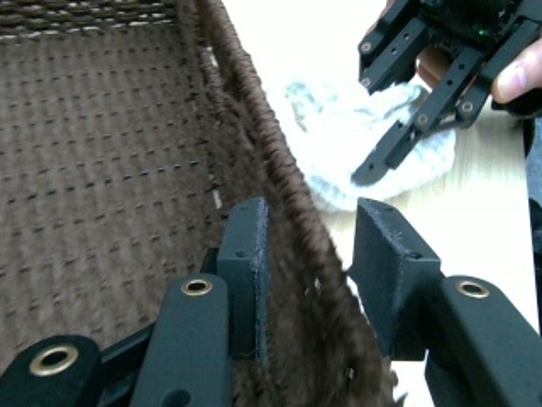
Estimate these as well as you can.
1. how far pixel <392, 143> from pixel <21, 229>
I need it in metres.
0.231 metres
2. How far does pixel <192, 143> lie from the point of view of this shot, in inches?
10.8 inches
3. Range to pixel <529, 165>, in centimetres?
119.5 centimetres
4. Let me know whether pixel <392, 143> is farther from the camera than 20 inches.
nope
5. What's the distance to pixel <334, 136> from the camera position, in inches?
8.3 inches
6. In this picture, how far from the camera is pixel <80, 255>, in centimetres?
22.5 centimetres
